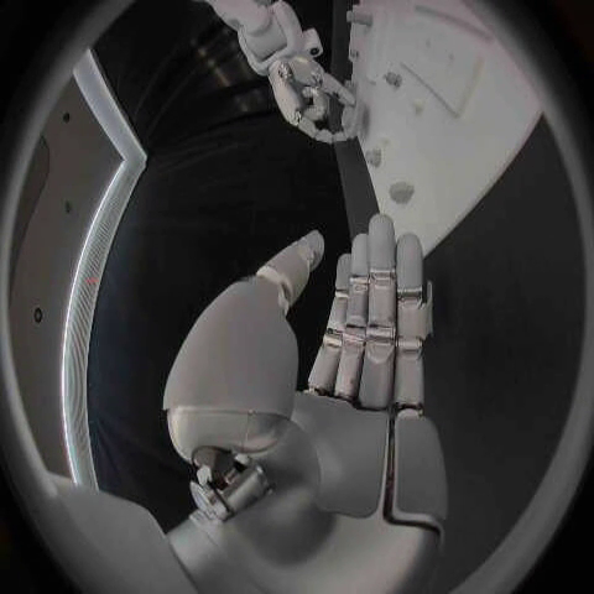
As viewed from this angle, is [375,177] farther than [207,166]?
No

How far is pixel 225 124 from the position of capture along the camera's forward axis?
4.647 feet

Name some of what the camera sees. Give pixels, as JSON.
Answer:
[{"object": "board", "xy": [458, 113]}]

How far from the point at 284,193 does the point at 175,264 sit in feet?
2.420

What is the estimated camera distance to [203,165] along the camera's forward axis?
1.156 m

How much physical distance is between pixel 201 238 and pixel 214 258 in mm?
186

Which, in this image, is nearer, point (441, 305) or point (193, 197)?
point (441, 305)

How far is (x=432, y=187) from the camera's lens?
0.118m

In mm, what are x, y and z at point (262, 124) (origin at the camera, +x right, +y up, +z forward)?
(-375, 1400, 1339)

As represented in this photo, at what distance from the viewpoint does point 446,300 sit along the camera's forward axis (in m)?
0.121

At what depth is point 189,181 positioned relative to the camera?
1096 millimetres

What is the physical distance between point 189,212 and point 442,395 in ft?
4.436

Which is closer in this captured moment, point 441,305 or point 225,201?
point 441,305

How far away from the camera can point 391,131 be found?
0.530ft

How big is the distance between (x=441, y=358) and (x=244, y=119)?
2228mm

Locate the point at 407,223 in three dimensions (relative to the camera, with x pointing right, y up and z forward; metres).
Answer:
(0.127, 0.070, 0.168)

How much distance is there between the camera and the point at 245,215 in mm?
905

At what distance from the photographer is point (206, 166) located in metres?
1.145
